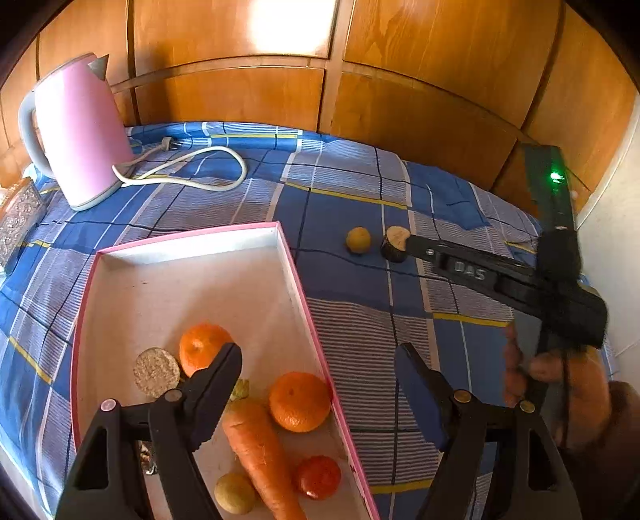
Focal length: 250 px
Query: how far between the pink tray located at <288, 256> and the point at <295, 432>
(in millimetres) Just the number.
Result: 131
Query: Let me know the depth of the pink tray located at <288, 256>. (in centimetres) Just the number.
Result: 19.4
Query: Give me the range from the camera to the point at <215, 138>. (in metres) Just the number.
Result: 0.366
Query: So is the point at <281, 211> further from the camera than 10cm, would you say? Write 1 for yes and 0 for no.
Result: 1
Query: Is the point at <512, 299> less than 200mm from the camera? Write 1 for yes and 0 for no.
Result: 1
